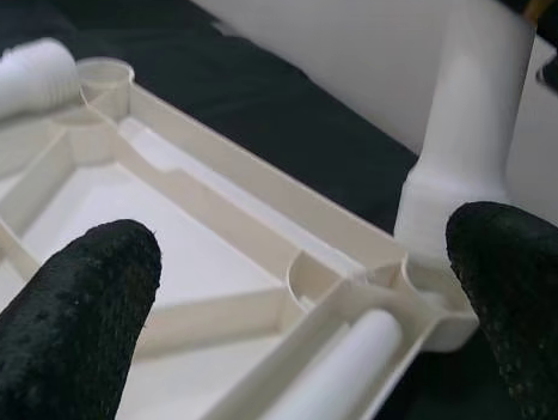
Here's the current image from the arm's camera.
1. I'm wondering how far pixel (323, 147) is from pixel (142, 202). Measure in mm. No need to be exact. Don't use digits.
one hundred ninety millimetres
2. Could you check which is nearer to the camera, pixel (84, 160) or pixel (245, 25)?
pixel (84, 160)
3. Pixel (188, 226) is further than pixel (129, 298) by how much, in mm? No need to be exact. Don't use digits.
two hundred forty-eight millimetres
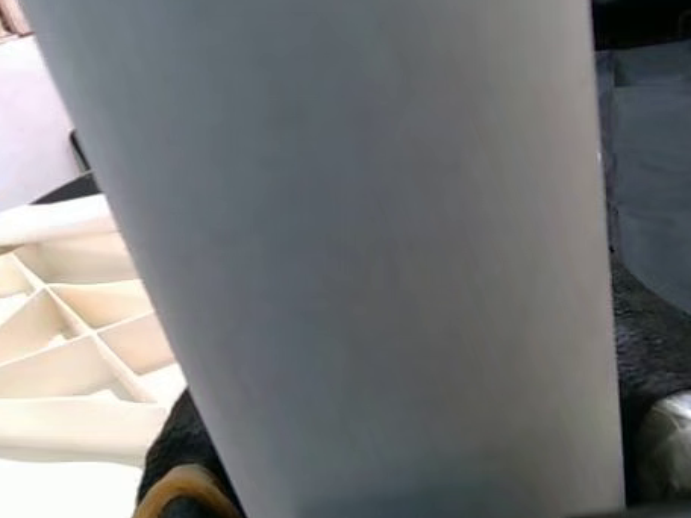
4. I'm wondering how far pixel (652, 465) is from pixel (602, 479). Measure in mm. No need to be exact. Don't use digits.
five millimetres
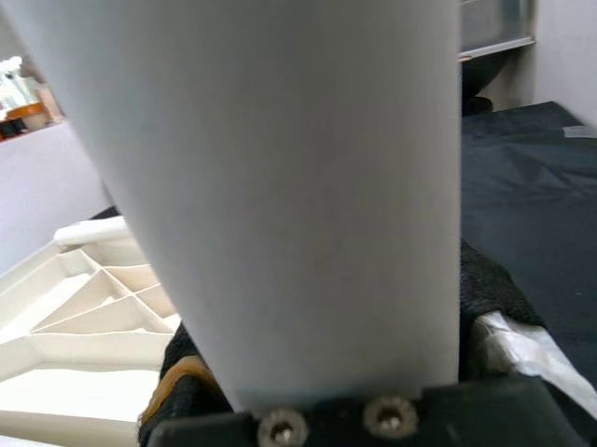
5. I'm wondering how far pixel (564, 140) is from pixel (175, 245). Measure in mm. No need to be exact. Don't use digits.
six hundred sixteen millimetres
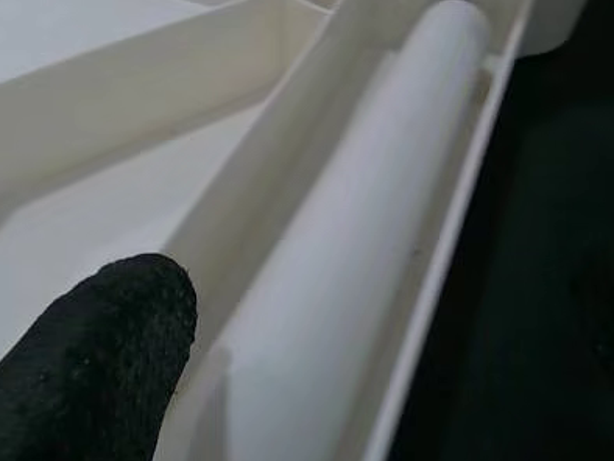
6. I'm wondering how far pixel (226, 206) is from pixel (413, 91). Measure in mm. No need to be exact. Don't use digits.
sixty-two millimetres
